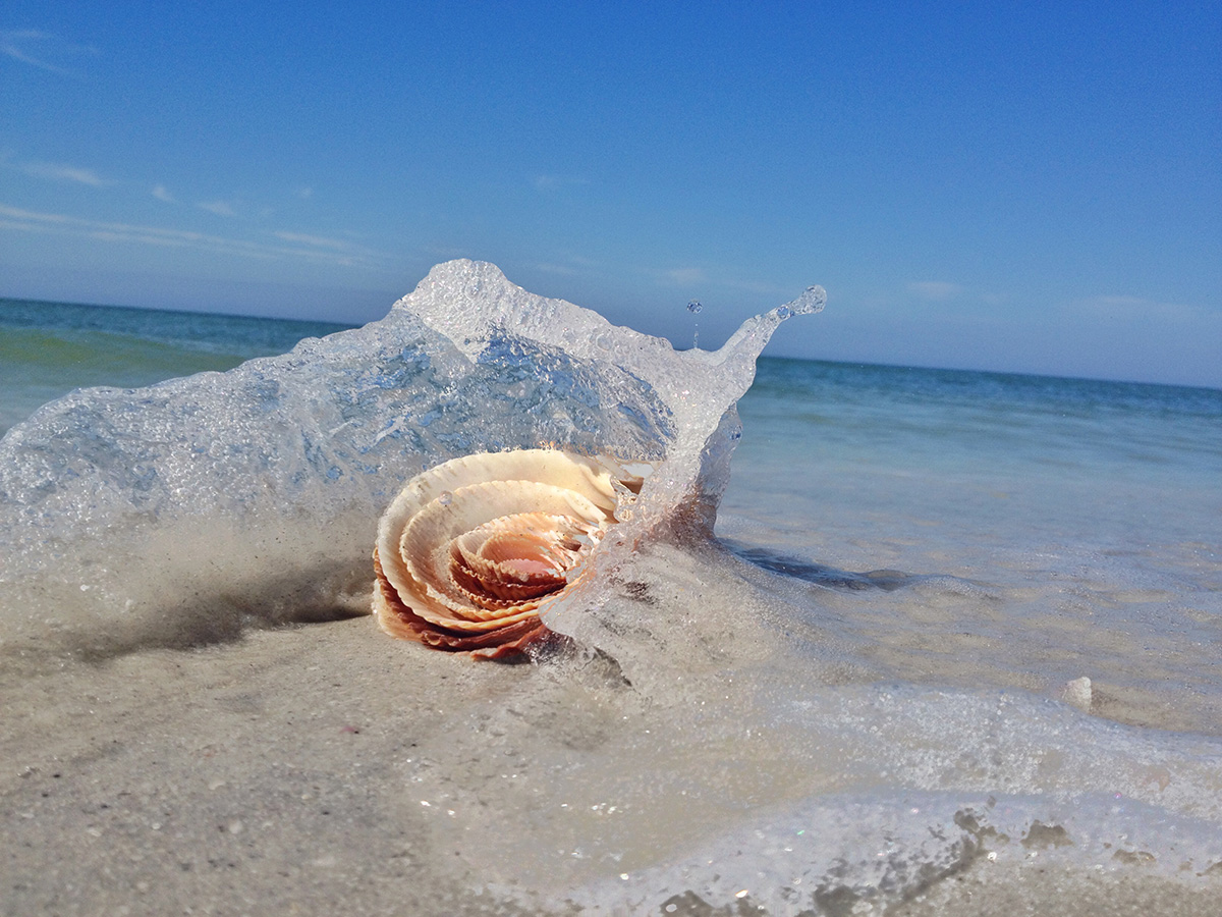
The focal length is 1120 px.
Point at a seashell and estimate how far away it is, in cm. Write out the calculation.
Pixel: (493, 544)
Edges: (375, 615), (644, 464)
Size in pixels = sqrt((644 - 375)**2 + (615 - 464)**2) = 308 px
Actual size ~ 8.5 cm
Depth = focal length * actual size / size in pixels = 1120 * 8.5 / 308 = 30.9 cm
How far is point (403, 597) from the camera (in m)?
0.298
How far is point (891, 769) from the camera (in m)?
0.238
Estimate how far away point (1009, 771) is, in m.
0.239
